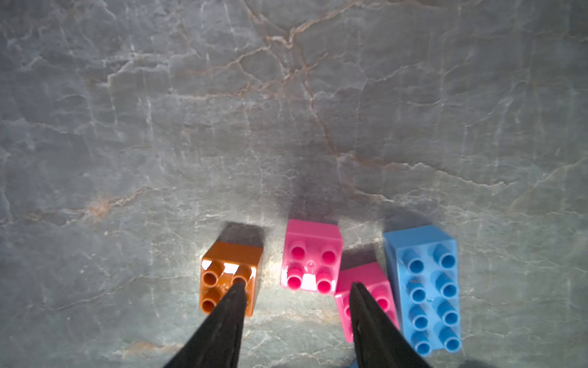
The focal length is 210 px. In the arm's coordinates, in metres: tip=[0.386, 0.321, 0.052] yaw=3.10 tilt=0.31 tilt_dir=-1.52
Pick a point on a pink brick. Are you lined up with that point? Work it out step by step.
Pink brick: pixel (313, 235)
Spot straight below the gripper: (297, 276)
Gap right in the picture ~ 0.008 m
Gap up in the picture ~ 0.019 m
Picture right, in the arm's axes = (cos(yaw), sin(yaw)) = (cos(3.10), sin(3.10)) = (-0.999, 0.042)
Picture up, in the arm's axes = (-sin(yaw), cos(yaw)) = (-0.042, -0.999)
Move = gap right * picture right + gap up * picture up = 0.008 * (-0.999, 0.042) + 0.019 * (-0.042, -0.999) = (-0.009, -0.019) m
New position = tip + move = (0.386, 0.321) + (-0.009, -0.019) = (0.377, 0.302) m
Distance to move = sqrt((-0.009)**2 + (-0.019)**2) = 0.021 m
Lined up (within 0.02 m)? 0.021 >= 0.02, so no
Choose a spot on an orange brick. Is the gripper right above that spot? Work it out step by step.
Orange brick: pixel (232, 253)
Spot straight below the gripper: (297, 276)
Gap right in the picture ~ -0.038 m
Gap up in the picture ~ 0.005 m
Picture right, in the arm's axes = (cos(yaw), sin(yaw)) = (cos(3.10), sin(3.10)) = (-0.999, 0.042)
Picture up, in the arm's axes = (-sin(yaw), cos(yaw)) = (-0.042, -0.999)
Move = gap right * picture right + gap up * picture up = -0.038 * (-0.999, 0.042) + 0.005 * (-0.042, -0.999) = (0.038, -0.007) m
New position = tip + move = (0.386, 0.321) + (0.038, -0.007) = (0.424, 0.314) m
Distance to move = sqrt(0.038**2 + (-0.007)**2) = 0.039 m
Lined up (within 0.02 m)? 0.039 >= 0.02, so no
